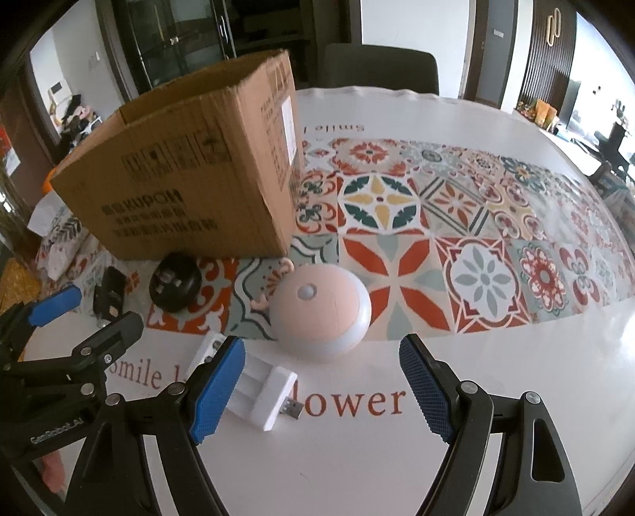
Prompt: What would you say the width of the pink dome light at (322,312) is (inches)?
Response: 2.8 inches

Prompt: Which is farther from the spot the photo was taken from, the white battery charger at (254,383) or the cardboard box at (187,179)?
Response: the white battery charger

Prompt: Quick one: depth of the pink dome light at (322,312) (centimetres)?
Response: 15.3 centimetres

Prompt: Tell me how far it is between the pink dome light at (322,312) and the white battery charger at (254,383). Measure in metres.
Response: 0.071 metres

